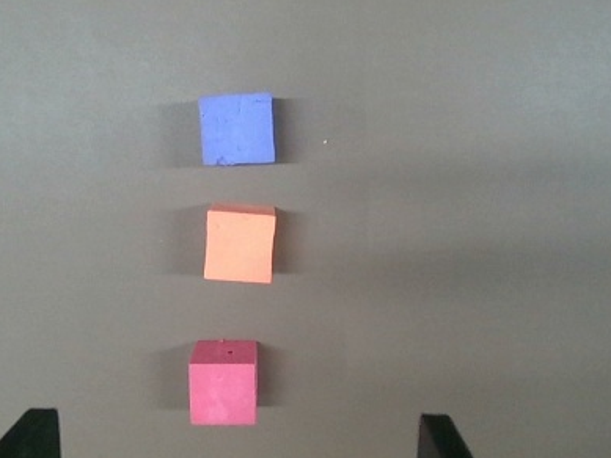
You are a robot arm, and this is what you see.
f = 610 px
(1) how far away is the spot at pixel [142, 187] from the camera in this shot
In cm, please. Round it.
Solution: I'd say 58 cm.
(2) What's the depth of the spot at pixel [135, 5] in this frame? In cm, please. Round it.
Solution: It's roughly 55 cm from the lens.
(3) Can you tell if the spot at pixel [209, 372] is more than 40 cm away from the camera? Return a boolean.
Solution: True
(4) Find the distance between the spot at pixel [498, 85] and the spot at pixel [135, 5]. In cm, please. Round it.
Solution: roughly 35 cm
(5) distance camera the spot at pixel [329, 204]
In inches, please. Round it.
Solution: Its depth is about 23 in.
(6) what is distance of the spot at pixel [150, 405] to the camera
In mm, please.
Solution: Maybe 609 mm.
